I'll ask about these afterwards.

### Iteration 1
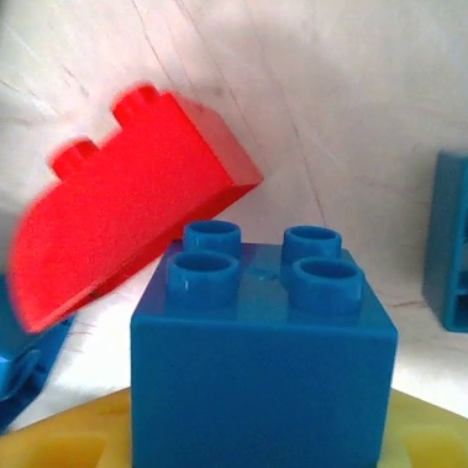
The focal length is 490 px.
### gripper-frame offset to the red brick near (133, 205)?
left 1.9 centimetres, up 4.0 centimetres and forward 0.5 centimetres


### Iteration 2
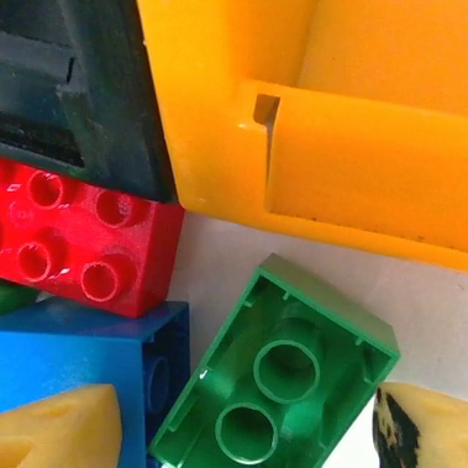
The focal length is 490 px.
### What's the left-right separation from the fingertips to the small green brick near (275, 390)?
right 0.6 centimetres

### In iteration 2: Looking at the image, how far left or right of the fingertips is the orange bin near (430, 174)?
right 2.4 centimetres


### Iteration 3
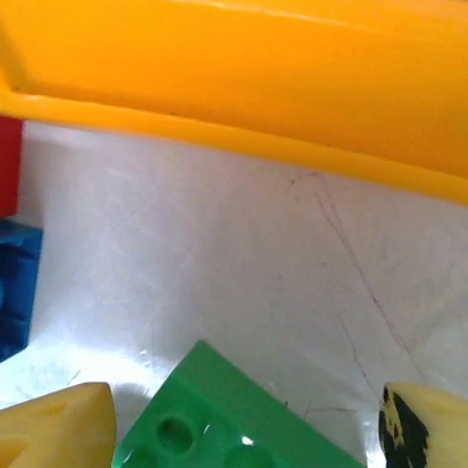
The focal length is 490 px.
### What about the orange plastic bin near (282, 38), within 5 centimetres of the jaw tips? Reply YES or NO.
NO

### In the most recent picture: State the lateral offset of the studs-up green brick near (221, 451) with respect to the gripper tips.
left 0.5 centimetres


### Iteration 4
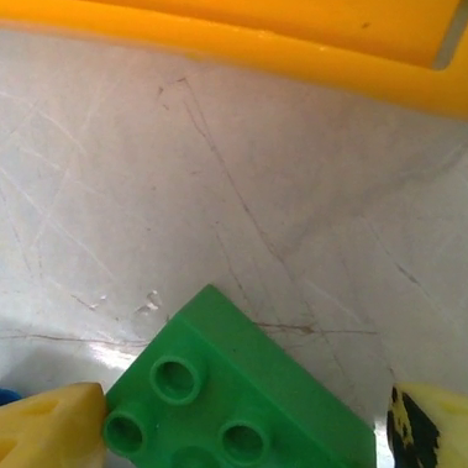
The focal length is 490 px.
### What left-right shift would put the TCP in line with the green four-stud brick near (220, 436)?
left 0.5 centimetres


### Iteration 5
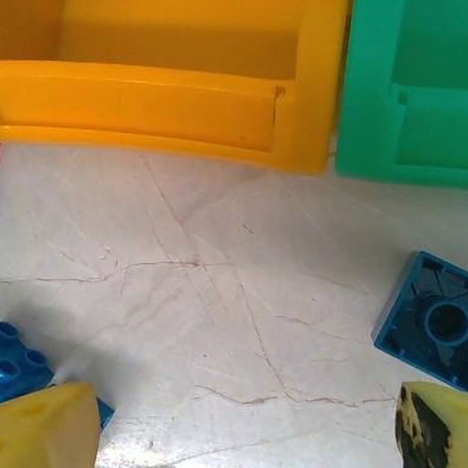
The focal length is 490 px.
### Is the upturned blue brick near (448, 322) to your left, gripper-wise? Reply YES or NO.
NO

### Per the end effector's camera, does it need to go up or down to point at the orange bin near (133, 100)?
up


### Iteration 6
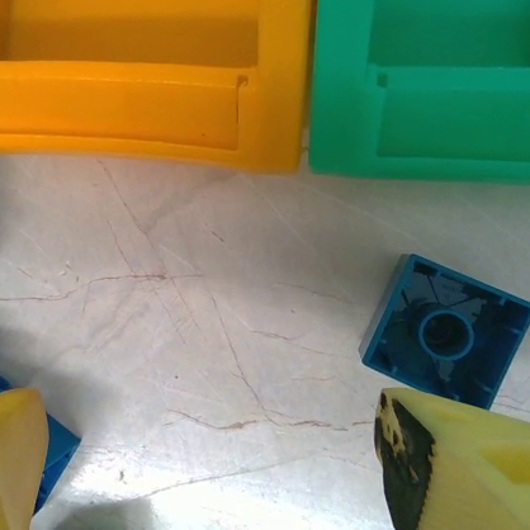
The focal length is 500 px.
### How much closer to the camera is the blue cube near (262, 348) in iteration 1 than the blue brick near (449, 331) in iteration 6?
7.9 centimetres

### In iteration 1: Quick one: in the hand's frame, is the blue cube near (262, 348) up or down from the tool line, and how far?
up 3.6 centimetres

